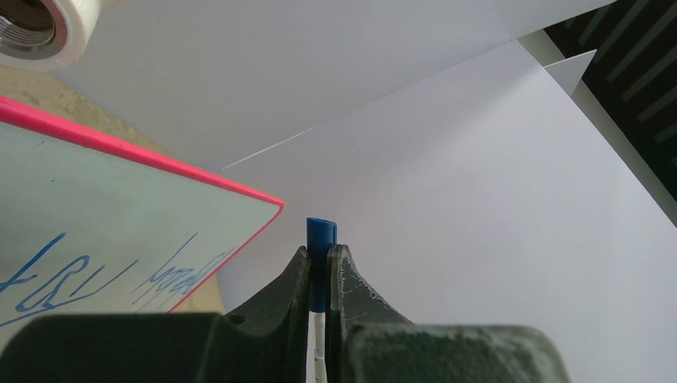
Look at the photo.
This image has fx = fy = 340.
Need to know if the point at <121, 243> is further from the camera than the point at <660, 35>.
No.
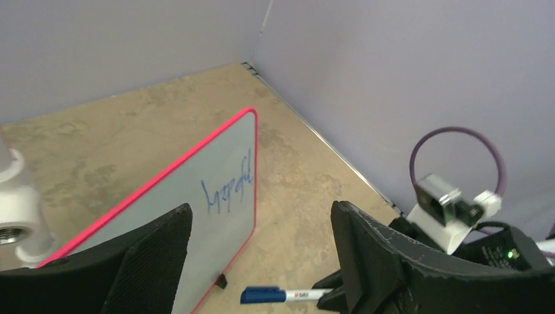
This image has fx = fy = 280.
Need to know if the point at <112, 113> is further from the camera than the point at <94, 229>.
Yes.
